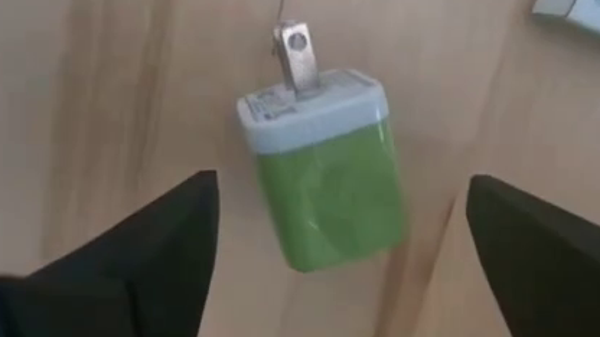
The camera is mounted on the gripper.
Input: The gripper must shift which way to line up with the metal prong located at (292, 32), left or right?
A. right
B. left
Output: B.
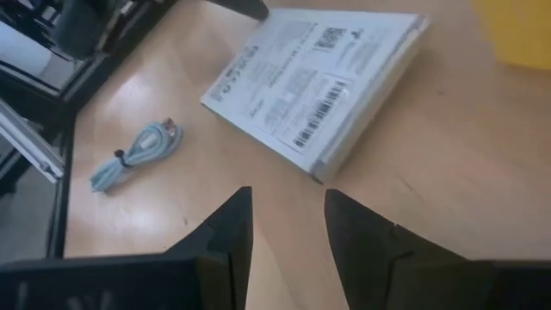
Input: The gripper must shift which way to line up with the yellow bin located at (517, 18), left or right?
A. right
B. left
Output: A.
